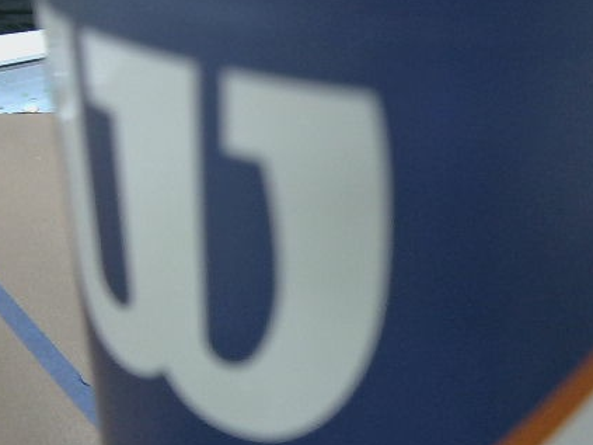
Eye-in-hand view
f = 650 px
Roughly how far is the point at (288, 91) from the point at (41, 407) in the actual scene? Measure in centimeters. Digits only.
19.7
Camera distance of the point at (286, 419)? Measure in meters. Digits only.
0.140
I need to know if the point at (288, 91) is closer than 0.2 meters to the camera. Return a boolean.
True
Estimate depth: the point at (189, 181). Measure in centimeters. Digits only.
14.7
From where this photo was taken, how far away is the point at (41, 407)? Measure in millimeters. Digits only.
270
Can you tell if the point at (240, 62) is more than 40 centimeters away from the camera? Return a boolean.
False
